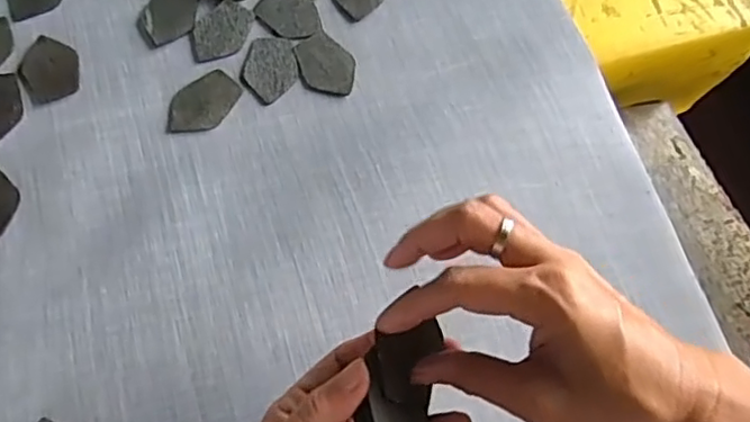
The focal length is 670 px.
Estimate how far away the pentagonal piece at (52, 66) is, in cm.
48.2
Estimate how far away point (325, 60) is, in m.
0.491
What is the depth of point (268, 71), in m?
0.492
